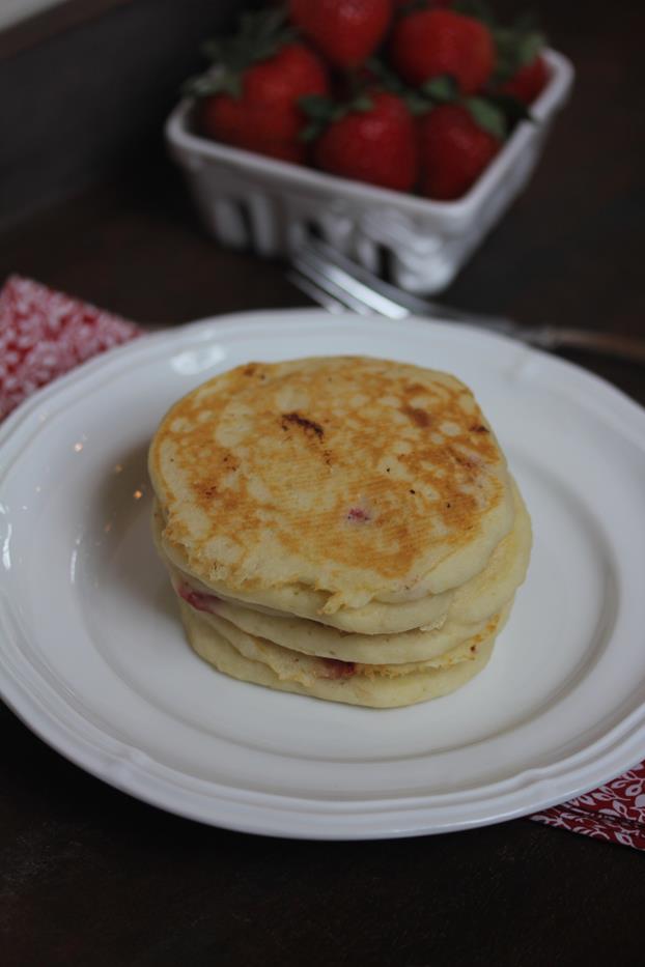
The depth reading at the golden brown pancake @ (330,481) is 40.8 centimeters.
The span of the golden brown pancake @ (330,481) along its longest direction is 9.4 centimeters.
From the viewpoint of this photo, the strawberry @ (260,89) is 54.4 centimeters away.
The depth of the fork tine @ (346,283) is 55.2 centimeters.
